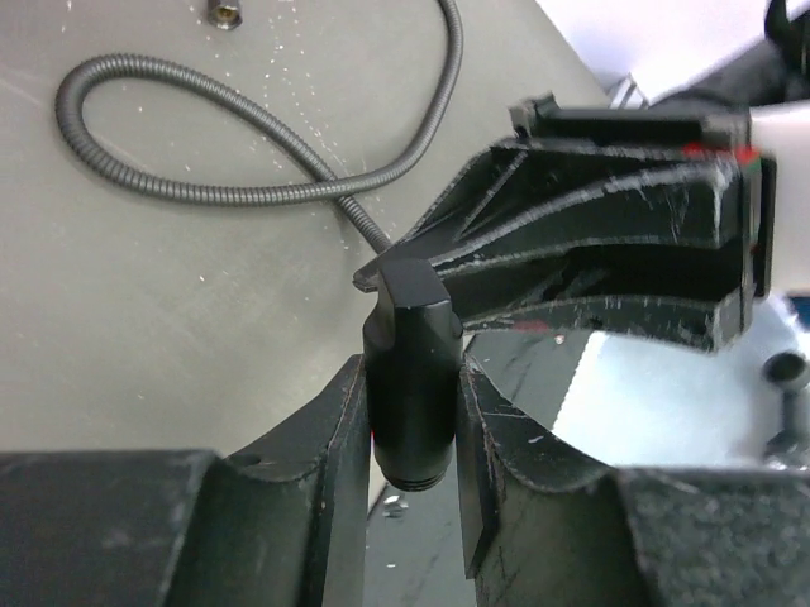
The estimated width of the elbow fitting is 2 centimeters.
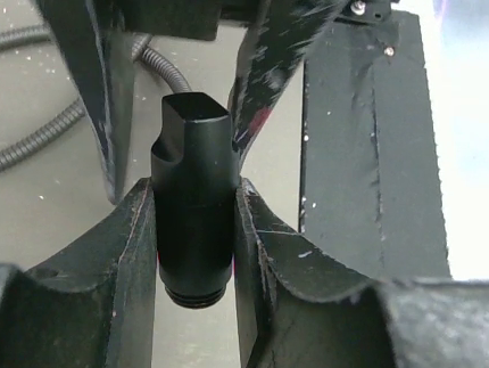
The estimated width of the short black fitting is 2 centimeters.
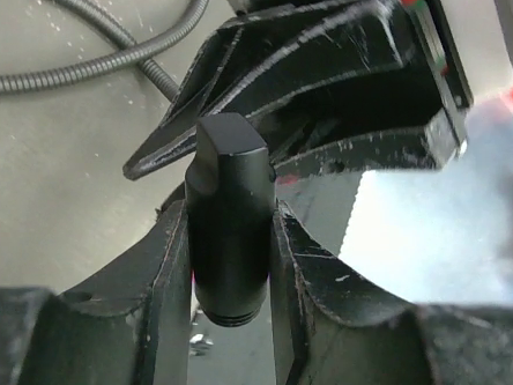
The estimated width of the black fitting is 2 centimeters.
